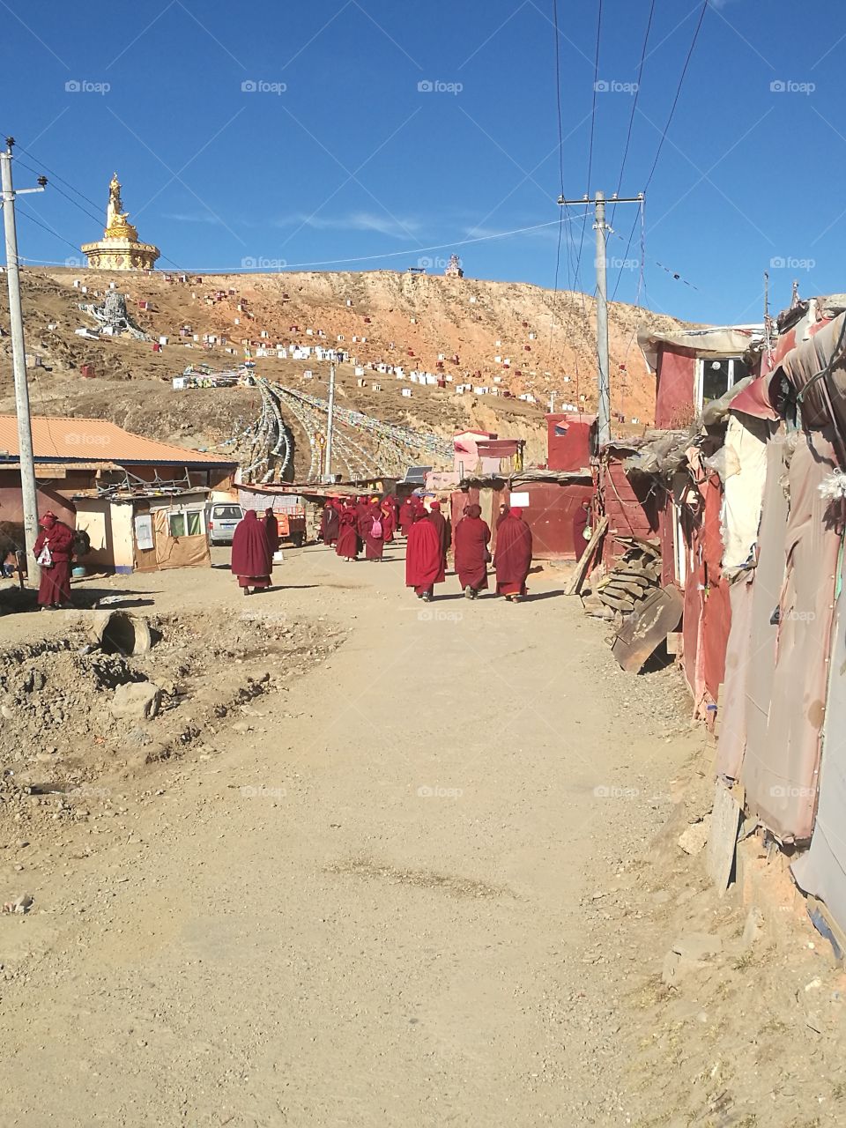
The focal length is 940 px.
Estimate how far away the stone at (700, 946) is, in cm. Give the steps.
Endpoints: (672, 947), (722, 947)
Real span ~ 20.6 cm
Span in the image = 722 - 672 = 50 px
Distance from the camera = focal length * real span / span in the image = 940 * 20.6 / 50 = 387.3 cm
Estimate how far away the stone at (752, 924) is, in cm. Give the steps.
Endpoints: (755, 907), (748, 946)
Real span ~ 15.4 cm
Span in the image = sqrt((755 - 748)**2 + (946 - 907)**2) = 40 px
Distance from the camera = focal length * real span / span in the image = 940 * 15.4 / 40 = 361.9 cm
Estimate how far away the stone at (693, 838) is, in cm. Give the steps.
Endpoints: (710, 816), (682, 851)
Real span ~ 23.5 cm
Span in the image = sqrt((710 - 682)**2 + (851 - 816)**2) = 45 px
Distance from the camera = focal length * real span / span in the image = 940 * 23.5 / 45 = 490.9 cm
